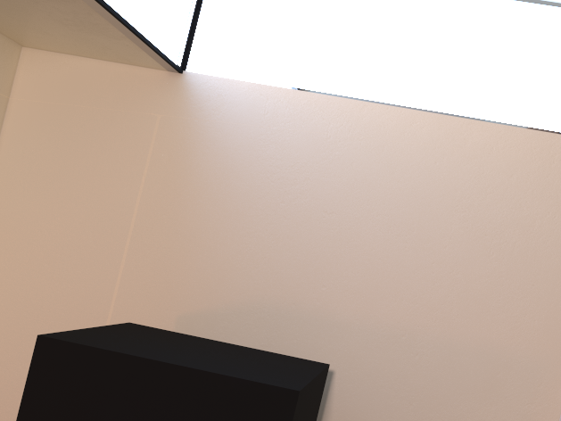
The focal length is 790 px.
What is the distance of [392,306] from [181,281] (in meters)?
0.98

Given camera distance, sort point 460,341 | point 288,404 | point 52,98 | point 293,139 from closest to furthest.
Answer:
point 288,404, point 460,341, point 293,139, point 52,98

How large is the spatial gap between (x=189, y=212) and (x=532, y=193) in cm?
155

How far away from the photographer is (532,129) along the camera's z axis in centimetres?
346

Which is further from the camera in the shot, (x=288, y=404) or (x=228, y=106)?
(x=228, y=106)

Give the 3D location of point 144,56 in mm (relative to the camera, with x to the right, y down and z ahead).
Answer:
(-600, -678, 3591)

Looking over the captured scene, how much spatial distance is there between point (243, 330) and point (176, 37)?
4.56ft

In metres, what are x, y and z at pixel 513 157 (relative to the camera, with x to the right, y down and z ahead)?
(1.03, -0.24, 3.46)

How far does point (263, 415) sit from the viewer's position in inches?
95.7

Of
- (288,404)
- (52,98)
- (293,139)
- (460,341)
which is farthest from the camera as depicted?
(52,98)

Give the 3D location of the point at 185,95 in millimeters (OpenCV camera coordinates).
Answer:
(-438, -533, 3763)

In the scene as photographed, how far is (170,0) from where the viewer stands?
3603 millimetres

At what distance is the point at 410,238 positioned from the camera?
11.5 feet

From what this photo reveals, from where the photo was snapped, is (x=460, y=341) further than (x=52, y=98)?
No

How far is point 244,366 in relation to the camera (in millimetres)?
2724

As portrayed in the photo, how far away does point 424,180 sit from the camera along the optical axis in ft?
11.5

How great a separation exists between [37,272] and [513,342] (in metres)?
2.22

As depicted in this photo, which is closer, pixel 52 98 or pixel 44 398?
pixel 44 398

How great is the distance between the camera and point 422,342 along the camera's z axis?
345 cm

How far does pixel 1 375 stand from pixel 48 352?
1.38 m

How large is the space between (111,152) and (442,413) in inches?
76.4

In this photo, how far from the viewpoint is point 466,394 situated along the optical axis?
11.1 ft

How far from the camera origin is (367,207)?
3.55 meters
